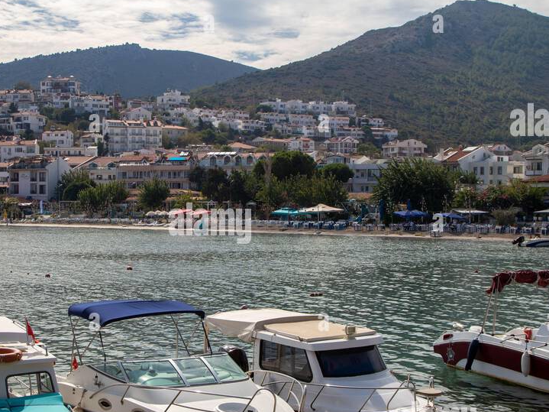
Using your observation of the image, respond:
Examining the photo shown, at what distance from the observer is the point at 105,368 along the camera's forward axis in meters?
14.7

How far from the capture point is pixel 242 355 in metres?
18.4

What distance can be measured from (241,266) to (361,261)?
10.1m

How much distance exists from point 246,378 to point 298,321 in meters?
3.47

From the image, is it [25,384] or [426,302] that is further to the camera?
[426,302]

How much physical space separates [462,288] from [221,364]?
32041mm

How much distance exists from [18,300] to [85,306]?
24.3 m

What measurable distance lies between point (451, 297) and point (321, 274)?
13769mm

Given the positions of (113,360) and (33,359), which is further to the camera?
(113,360)

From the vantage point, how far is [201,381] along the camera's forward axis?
14119mm

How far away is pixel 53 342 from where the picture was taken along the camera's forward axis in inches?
1049

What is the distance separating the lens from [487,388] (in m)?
22.0

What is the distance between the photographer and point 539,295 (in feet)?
132

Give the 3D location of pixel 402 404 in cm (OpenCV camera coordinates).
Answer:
(247, 385, 1536)

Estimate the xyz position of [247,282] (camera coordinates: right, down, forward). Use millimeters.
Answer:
(-1619, 4621, 47637)

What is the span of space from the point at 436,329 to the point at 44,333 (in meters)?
14.9

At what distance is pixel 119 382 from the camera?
1407 cm

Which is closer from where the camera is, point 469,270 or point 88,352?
point 88,352

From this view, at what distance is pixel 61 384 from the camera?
15570 millimetres

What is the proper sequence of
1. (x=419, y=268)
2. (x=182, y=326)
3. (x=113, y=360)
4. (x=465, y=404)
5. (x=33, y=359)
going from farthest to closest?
(x=419, y=268), (x=182, y=326), (x=465, y=404), (x=113, y=360), (x=33, y=359)

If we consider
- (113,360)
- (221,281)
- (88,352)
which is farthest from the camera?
(221,281)

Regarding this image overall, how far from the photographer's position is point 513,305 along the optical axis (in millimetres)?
36752

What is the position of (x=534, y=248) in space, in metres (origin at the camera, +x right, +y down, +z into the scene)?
(25.18, 4.25, 79.02)
